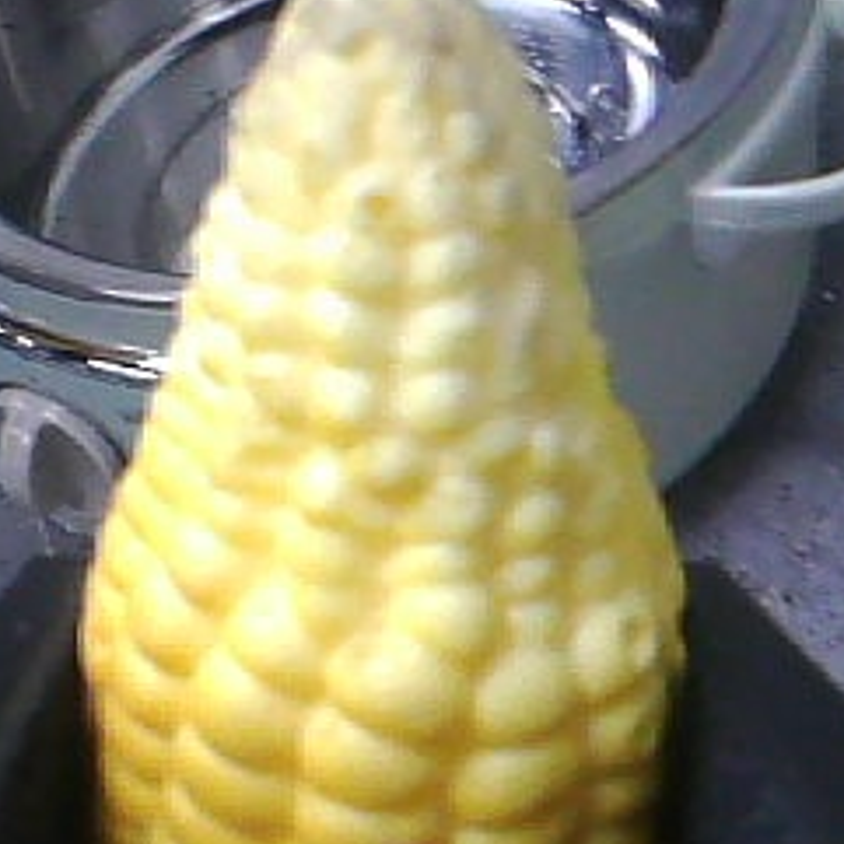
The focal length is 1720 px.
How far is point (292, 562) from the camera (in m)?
0.091
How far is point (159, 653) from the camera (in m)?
0.094
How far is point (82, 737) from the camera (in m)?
0.101
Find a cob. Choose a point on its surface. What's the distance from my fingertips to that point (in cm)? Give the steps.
Where the fingertips would meet: pixel (377, 685), depth ≈ 12.0 cm
Cob: pixel (386, 590), depth ≈ 9.0 cm
Forward = object depth − fingertip depth = 9.0 − 12.0 = -3.0 cm
Right of the fingertips ≈ 0.0 cm
Down from the fingertips ≈ -1.3 cm
Straight-line distance = √(forward² + right² + down²) = √((-3.0)² + 0.0² + (-1.3)²) = 3.3 cm
